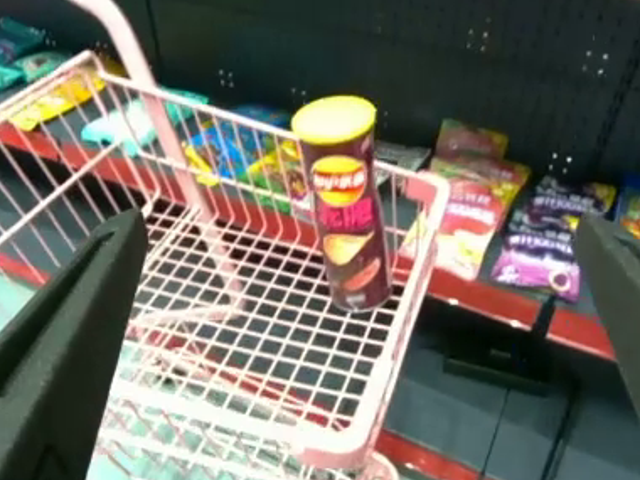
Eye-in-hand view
- Compute the depth of the surface at column 469, row 36 in camera coordinates. Give it in centimeters.
= 81.6
- Quick one: the surface at column 566, row 421 nearer the lens than the can at column 346, row 196? Answer yes or no.
= No.
- How far is the surface at column 602, row 44 from me, looking through this camera in centimeters?
= 74.2
- As seen in the photo, which lies farther from the camera: the surface at column 560, row 398 or the surface at column 595, row 42?
= surface at column 560, row 398
